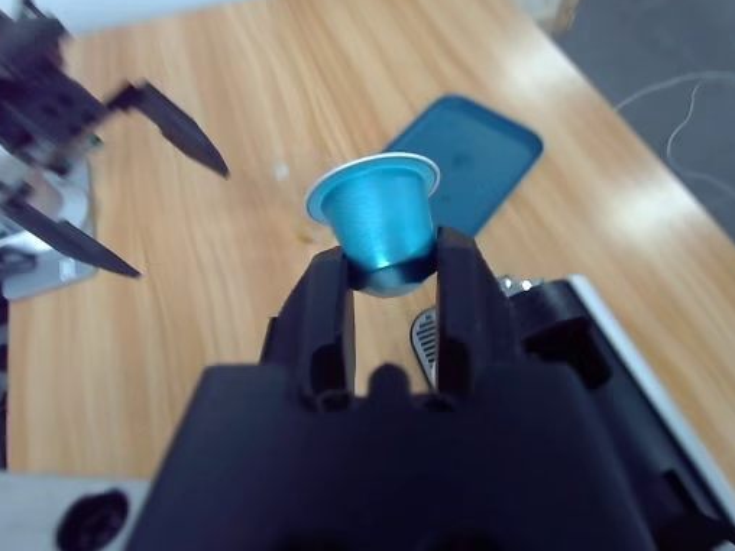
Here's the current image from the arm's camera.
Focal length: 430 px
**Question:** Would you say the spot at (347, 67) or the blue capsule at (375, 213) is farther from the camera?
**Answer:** spot at (347, 67)

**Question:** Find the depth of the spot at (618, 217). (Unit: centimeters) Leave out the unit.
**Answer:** 50.6

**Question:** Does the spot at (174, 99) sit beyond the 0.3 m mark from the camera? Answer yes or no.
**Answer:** yes

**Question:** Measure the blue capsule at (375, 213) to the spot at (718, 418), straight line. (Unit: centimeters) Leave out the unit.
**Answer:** 46.4

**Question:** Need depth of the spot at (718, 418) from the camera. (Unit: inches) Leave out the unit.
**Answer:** 15.5

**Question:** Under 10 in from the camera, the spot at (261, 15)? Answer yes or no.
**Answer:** no

